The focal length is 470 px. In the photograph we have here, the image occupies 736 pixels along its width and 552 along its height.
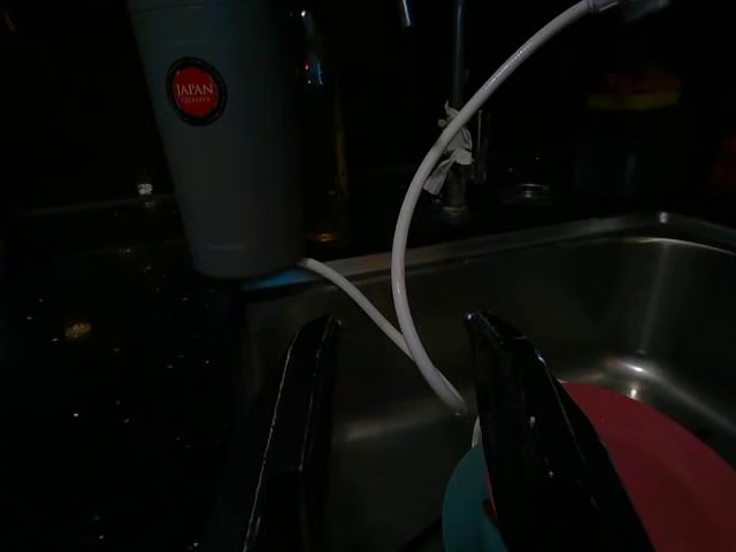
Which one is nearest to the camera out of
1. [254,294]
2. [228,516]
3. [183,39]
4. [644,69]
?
[228,516]

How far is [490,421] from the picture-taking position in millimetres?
90

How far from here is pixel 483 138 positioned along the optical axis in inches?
18.57

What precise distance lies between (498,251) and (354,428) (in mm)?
243

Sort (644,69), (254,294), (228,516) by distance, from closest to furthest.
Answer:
(228,516) < (254,294) < (644,69)

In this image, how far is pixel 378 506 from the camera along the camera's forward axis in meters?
0.42

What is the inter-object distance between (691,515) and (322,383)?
38.5cm

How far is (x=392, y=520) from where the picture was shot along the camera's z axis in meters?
0.41

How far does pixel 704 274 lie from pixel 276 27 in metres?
0.50

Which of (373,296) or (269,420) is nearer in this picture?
(269,420)

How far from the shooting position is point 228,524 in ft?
0.20

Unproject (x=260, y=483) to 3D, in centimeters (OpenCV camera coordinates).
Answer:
(-1.5, 2.9, 6.4)

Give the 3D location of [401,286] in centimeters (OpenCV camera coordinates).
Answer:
(2.4, 1.0, 35.7)

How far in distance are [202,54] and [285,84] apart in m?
0.07

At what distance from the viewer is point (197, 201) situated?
0.38 meters

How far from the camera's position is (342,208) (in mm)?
480

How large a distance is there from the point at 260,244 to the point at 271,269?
1.05 inches

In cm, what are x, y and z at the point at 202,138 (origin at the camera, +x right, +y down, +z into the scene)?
(-12.7, -10.3, 35.4)

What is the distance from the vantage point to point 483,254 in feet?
1.64

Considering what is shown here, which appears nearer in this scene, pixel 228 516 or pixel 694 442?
pixel 228 516

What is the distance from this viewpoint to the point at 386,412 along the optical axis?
0.50 m

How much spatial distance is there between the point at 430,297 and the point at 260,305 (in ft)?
0.57

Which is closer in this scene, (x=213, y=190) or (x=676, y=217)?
(x=213, y=190)
